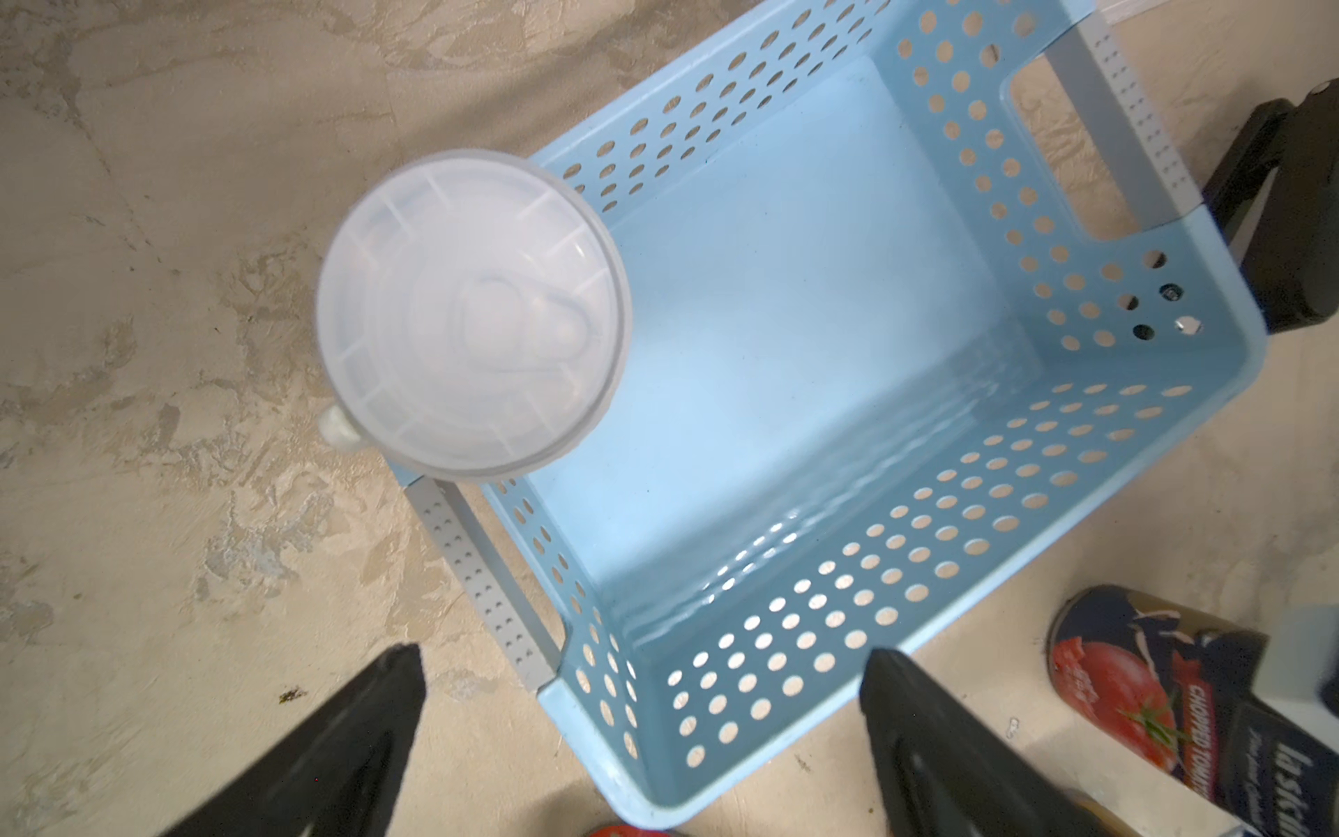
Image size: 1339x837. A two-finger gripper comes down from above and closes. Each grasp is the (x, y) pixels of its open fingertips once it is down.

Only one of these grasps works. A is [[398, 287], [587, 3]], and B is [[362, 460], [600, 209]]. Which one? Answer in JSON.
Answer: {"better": "B", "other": "finger_hits_object"}

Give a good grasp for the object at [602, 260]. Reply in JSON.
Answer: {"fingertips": [[416, 497], [589, 193]]}

